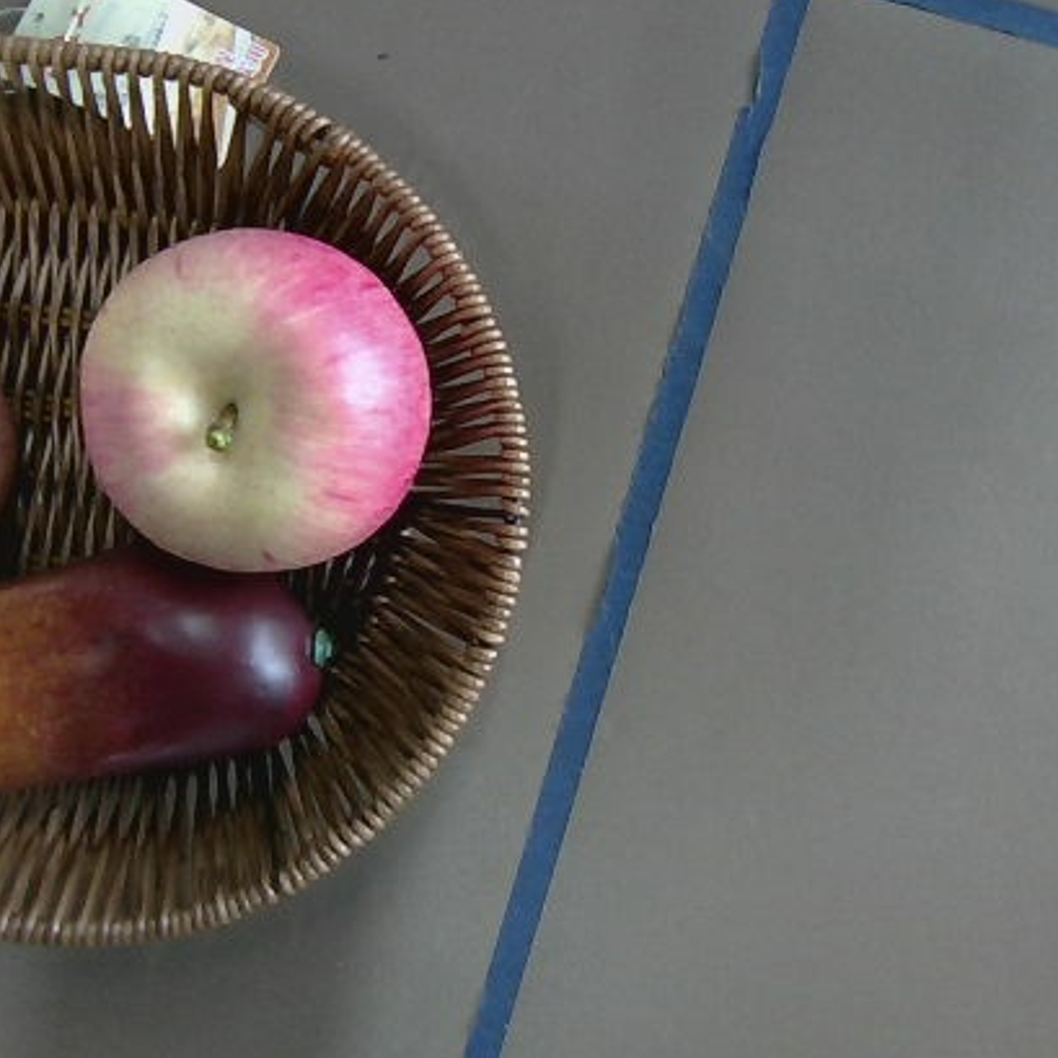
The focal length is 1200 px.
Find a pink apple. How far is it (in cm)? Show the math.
Pixel: (257, 386)
Endpoints: (81, 399), (430, 399)
Size in pixels = 430 - 81 = 349 px
True size ≈ 7.9 cm
Distance = focal length · true size / size in pixels = 1200 · 7.9 / 349 = 27.2 cm
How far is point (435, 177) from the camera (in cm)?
34.6
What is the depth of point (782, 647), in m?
0.346
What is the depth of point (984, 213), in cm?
34.4
